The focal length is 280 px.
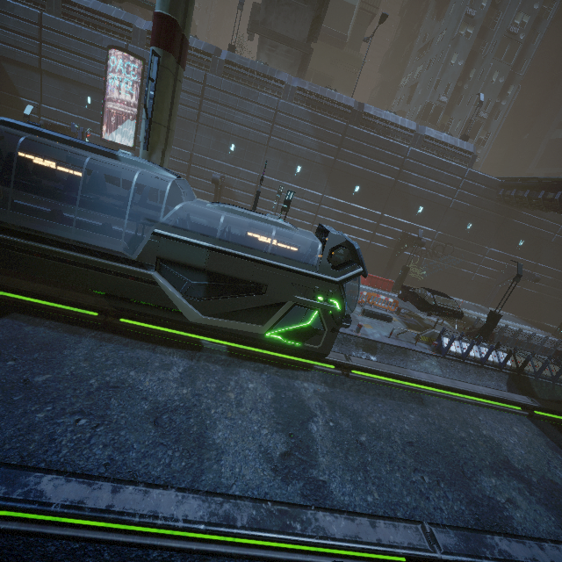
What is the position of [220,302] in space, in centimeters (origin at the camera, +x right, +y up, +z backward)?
(-214, -76, -998)

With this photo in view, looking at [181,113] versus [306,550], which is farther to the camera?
[181,113]

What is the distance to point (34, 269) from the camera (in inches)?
364

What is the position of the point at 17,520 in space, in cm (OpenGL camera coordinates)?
(-470, -426, -500)

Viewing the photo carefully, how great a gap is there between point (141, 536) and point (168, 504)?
673 mm

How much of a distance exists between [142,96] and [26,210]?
54.3ft

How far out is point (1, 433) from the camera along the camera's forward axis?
6387 mm

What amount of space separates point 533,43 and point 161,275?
54.1m

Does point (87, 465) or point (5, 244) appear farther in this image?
point (5, 244)

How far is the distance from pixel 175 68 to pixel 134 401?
502 inches

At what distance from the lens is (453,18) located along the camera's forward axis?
113ft

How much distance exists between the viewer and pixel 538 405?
1383 cm

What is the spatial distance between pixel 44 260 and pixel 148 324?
13.2 feet

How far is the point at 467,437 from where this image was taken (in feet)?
36.4

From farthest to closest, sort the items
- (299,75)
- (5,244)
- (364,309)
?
(299,75) > (364,309) > (5,244)

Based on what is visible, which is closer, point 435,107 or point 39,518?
point 39,518

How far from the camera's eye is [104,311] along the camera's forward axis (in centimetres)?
1102

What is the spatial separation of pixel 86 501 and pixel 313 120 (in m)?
26.2

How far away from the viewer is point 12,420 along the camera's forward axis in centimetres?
672

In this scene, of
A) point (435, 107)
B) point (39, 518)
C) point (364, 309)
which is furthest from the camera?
point (435, 107)

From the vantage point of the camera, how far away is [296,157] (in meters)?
24.8

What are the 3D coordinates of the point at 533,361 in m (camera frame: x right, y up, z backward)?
(14.73, -4.69, -16.39)

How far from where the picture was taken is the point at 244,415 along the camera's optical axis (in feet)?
29.1
